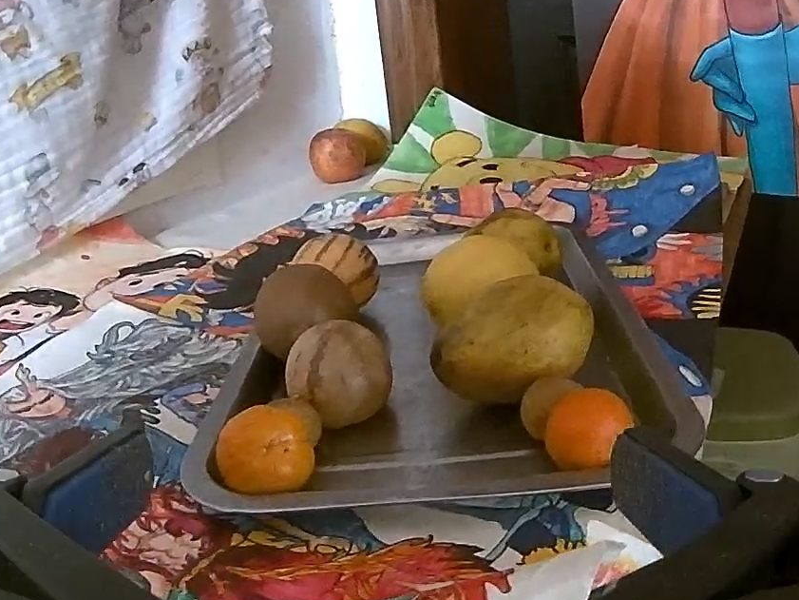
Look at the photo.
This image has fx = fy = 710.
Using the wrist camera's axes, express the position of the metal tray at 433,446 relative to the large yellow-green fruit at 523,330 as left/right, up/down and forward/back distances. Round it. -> Left: 1 inch, then down: 2 inches, then forward: 0 inches.
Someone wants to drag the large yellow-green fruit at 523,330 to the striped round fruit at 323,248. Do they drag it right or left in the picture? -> Left.
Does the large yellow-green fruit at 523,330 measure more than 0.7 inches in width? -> Yes.
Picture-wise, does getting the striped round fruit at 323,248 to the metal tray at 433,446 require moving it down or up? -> Down.
